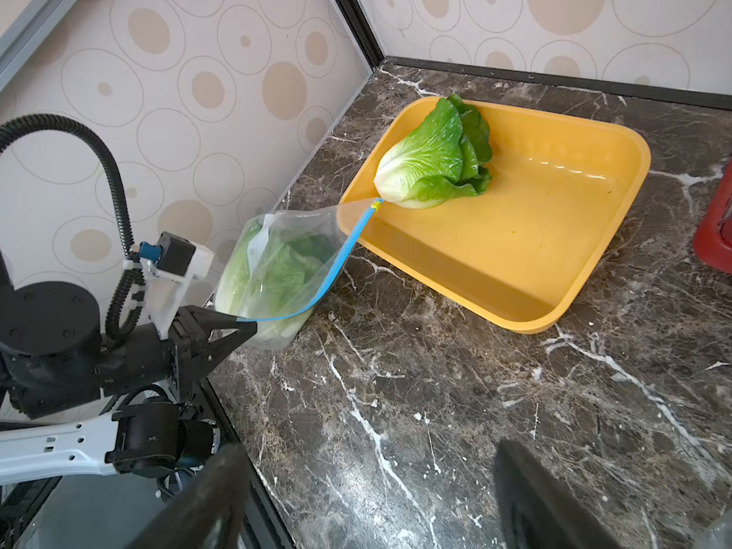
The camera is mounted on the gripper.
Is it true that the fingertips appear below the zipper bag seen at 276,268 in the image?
yes
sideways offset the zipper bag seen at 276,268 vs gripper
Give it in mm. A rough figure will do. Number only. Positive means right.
-141
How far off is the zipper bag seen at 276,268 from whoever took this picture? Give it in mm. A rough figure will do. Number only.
505
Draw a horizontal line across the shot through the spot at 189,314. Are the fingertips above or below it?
below
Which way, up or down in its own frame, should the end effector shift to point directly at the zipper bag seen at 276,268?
down
